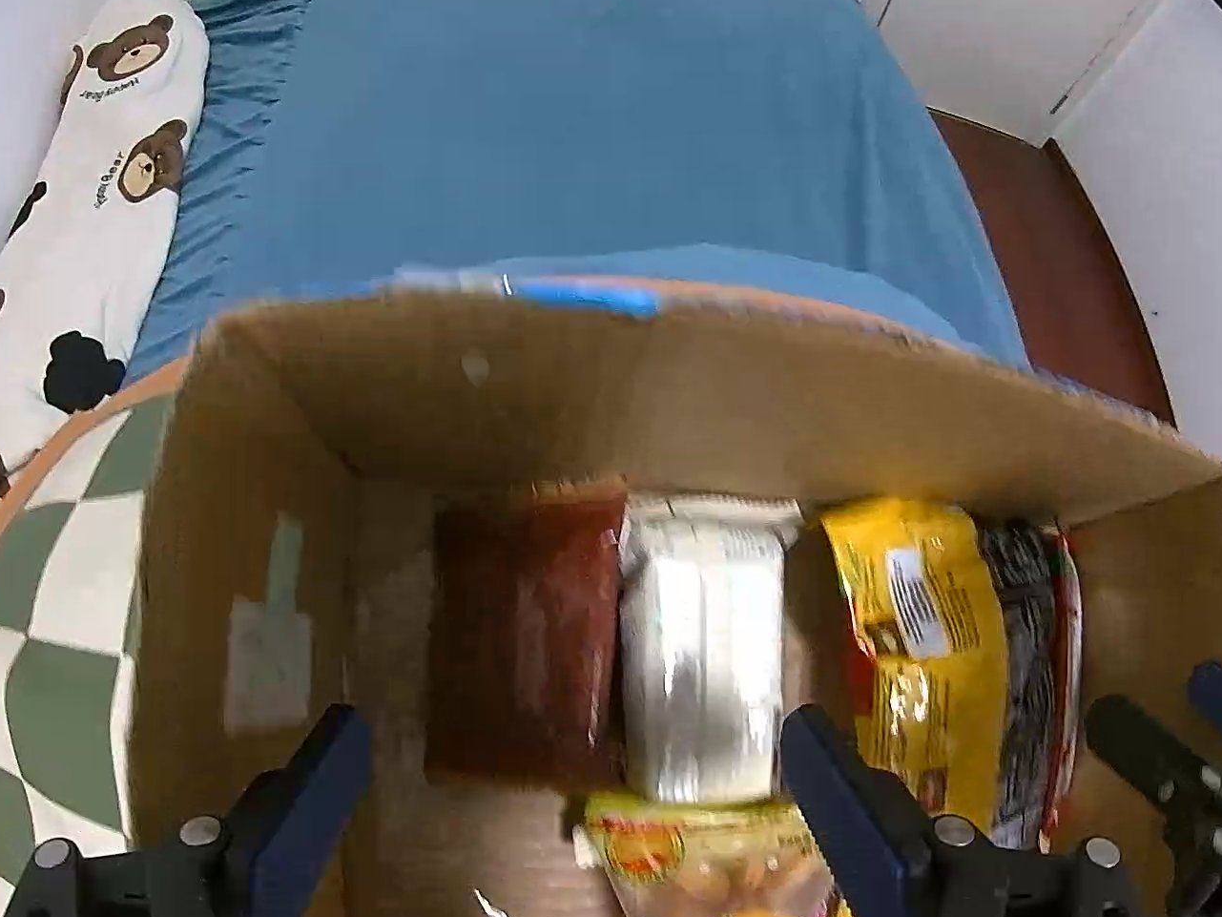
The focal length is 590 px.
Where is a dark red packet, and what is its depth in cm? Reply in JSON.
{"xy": [523, 635], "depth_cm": 15.9}
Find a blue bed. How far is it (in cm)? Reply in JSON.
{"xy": [569, 120], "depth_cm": 59.2}
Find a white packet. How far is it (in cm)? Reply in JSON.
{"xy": [703, 653], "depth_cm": 15.5}
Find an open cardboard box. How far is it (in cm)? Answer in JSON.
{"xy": [569, 347], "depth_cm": 10.3}
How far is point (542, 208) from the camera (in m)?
0.57
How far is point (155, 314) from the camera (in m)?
0.57
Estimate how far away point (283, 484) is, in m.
0.13
